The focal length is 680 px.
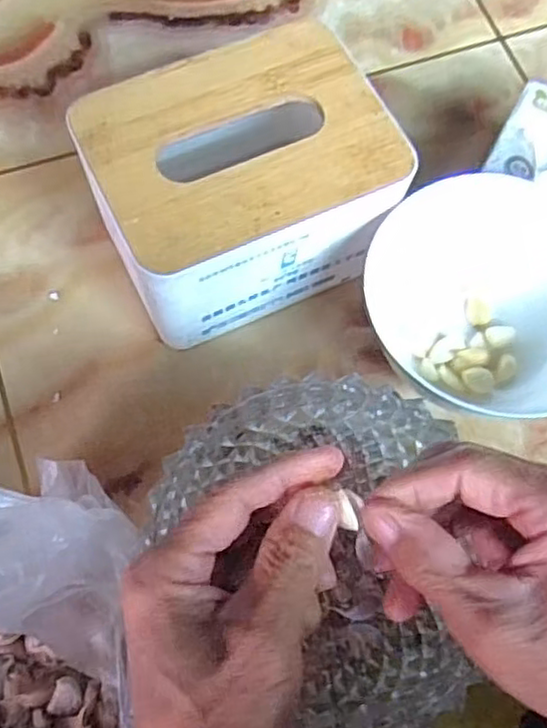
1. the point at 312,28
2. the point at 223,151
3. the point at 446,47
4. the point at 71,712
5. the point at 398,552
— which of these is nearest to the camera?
the point at 398,552

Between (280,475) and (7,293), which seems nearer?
(280,475)

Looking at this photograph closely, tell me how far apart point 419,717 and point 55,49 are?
0.49 meters

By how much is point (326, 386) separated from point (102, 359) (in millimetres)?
138

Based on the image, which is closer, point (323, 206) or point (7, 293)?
point (323, 206)

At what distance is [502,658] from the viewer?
0.23 meters

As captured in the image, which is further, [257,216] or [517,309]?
[517,309]

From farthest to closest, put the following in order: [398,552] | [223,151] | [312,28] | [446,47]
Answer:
[446,47], [312,28], [223,151], [398,552]

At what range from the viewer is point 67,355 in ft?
1.35

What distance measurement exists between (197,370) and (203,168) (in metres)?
0.12

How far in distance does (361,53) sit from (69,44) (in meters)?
0.21

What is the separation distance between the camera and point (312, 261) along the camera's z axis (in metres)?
0.40

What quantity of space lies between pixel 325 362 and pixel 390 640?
0.543 feet

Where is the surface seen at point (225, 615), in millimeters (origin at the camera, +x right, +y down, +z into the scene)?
(-17, 90, 237)

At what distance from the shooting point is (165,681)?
22.6 cm

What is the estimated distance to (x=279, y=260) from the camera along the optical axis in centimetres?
37.5

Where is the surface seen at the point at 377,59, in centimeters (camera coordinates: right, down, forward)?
(7.4, -21.8, 52.1)

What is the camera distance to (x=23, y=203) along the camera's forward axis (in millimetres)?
455

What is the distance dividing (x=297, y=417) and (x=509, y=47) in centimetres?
33.7

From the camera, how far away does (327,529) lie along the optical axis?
256 mm

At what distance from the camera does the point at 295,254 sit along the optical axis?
377 mm

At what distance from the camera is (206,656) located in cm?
22.8

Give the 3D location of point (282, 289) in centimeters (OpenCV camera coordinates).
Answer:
(0.5, -4.2, 40.7)
